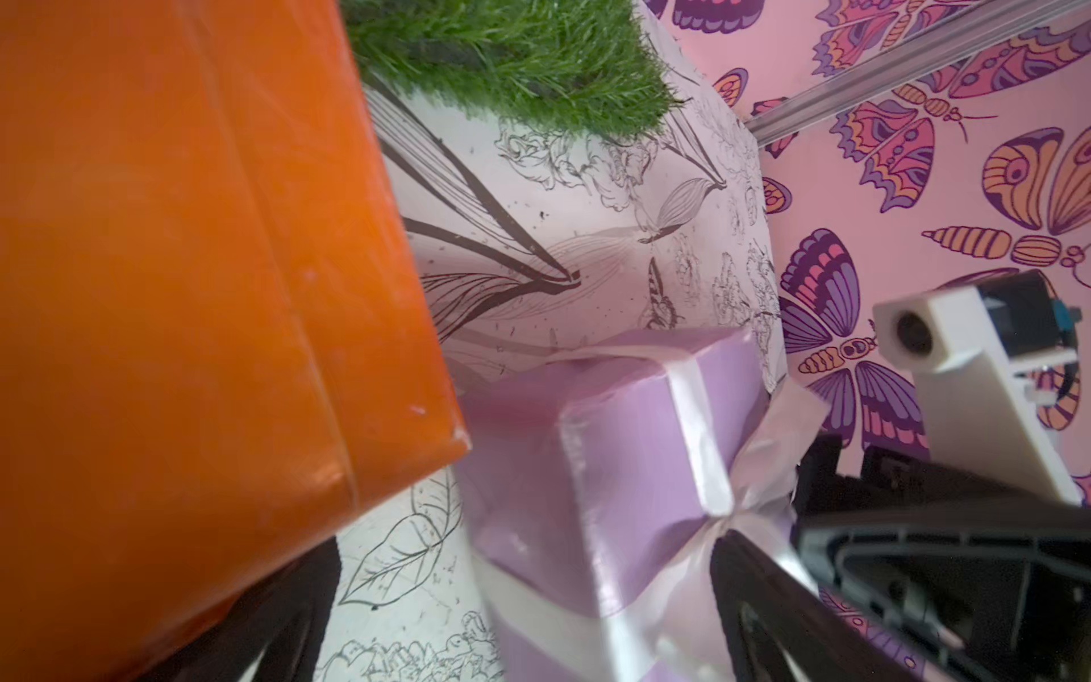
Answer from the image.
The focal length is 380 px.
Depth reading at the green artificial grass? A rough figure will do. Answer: 21 centimetres.
